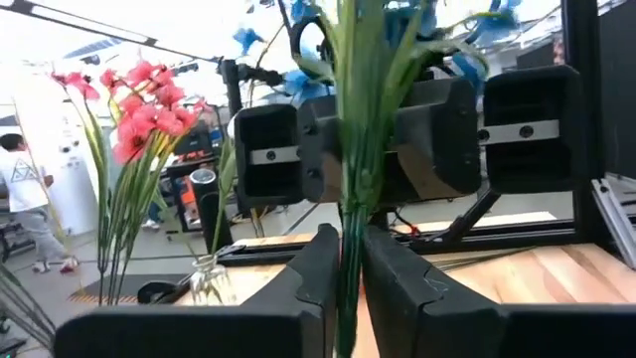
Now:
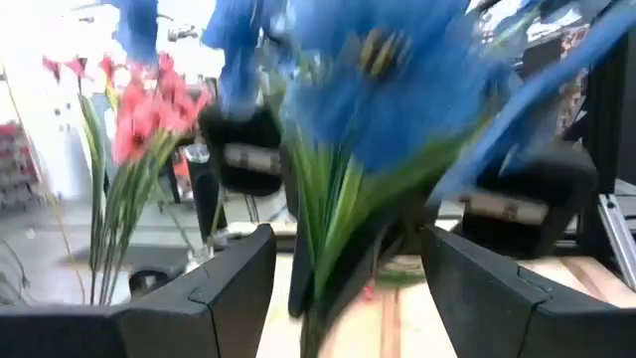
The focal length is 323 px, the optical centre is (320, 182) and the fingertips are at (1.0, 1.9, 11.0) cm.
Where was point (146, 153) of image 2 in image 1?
[148, 153]
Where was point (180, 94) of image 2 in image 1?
[177, 104]
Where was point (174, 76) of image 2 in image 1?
[171, 86]
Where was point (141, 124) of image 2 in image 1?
[141, 128]
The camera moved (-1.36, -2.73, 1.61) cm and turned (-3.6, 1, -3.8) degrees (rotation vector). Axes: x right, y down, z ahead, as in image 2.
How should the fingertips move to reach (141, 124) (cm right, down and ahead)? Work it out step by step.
Same point in image 1: (141, 128)
Lens distortion: small
Corrected for the turn = (141, 128) rotated by (3.6, -1, 3.8) degrees = (136, 94)
Disparity in y = 94 - 124 = -30 px
Pixels from centre = 94 - 182 = -88 px
Depth = (focal length * move down - pixels from centre * move ahead) / disparity = (323 * (-2.73) - (-88) * 1.61) / (-30) = (-881.79 - (-141.68)) / (-30) = -740.11 / (-30) = 24.7 cm
Right of the camera = (x - centre x) * depth / focal length = (141 - 320) * 24.7 / 323 = -13.7 cm
Down from the camera = (y - centre y) * depth / focal length = (124 - 182) * 24.7 / 323 = -4.4 cm
Offset = (right, down, depth) - fingertips = (-13.7, -4.4, 24.7) - (1.0, 1.9, 11.0) = (-14.7, -6.3, 13.7) cm
Is that point where the fingertips would close? no
